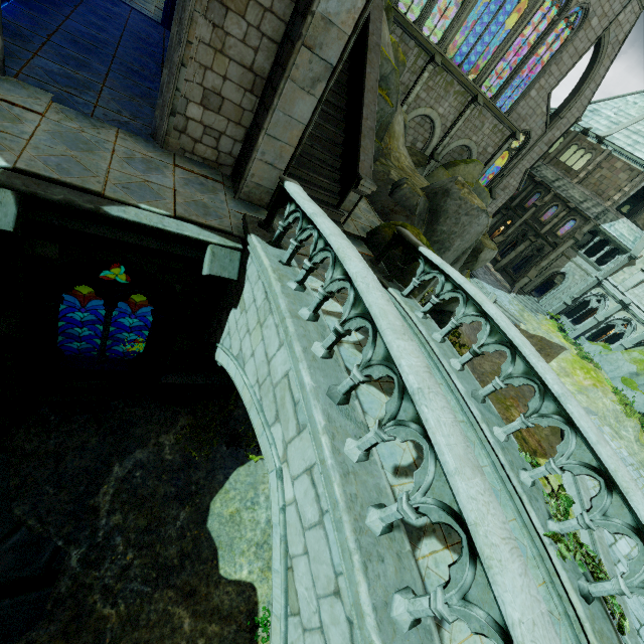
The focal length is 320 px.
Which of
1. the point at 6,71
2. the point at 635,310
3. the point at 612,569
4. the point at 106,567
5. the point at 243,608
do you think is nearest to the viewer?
the point at 6,71

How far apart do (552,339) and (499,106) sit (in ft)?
68.6

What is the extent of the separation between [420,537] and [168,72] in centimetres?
877

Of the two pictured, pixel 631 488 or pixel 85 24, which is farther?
pixel 85 24

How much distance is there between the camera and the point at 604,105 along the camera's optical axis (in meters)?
33.5

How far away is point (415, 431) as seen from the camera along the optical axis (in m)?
2.90

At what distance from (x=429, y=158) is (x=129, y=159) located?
25519mm

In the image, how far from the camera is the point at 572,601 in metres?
3.98

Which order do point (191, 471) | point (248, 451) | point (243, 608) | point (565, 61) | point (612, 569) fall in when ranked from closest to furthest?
point (243, 608), point (191, 471), point (248, 451), point (612, 569), point (565, 61)

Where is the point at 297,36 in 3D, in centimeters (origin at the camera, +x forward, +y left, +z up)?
(559, 43, 495)

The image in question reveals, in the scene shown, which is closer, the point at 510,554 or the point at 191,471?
the point at 510,554

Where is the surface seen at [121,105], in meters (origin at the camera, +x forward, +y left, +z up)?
(7.34, 4.58, 4.95)

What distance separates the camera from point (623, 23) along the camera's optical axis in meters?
22.5

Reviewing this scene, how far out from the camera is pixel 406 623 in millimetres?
2664

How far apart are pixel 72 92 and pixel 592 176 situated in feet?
138

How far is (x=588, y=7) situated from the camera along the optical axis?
21.2m

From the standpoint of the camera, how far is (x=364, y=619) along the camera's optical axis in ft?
8.54

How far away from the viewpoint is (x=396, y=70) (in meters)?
12.9

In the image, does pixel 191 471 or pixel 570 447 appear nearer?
pixel 570 447

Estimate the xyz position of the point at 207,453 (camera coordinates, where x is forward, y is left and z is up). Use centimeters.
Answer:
(901, 319, -367)

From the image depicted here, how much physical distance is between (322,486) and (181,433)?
23.2ft

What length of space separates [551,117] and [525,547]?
34894 mm

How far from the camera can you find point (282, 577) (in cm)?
381
